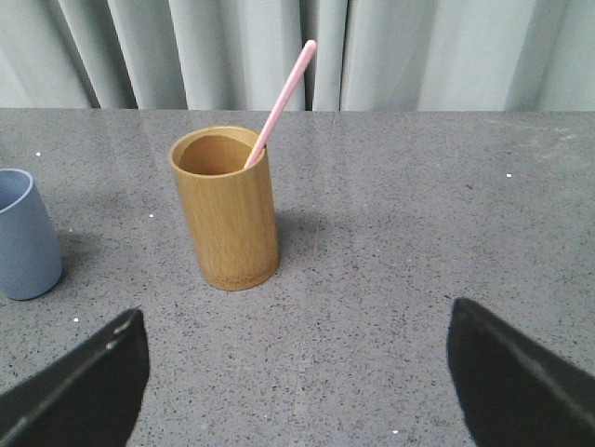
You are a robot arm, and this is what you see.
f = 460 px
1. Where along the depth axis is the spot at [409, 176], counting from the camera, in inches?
I'd estimate 22 inches.
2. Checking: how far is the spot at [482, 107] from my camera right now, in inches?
Depth: 27 inches.
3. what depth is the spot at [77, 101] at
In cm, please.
It's 75 centimetres away.
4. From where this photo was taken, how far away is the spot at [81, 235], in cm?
About 50 centimetres from the camera.
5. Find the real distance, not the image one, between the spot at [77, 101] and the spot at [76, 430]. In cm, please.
About 77 centimetres, straight-line.
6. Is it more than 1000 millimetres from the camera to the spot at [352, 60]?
nope
